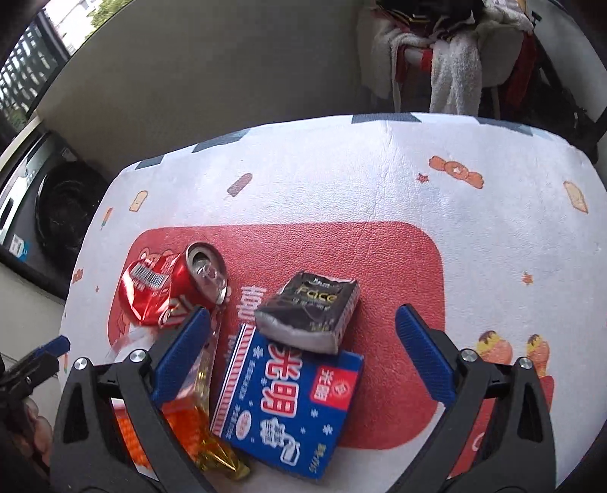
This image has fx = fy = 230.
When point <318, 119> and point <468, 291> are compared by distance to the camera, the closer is point <468, 291>.
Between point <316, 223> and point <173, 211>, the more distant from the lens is point <173, 211>.
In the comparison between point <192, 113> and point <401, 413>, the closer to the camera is point <401, 413>.
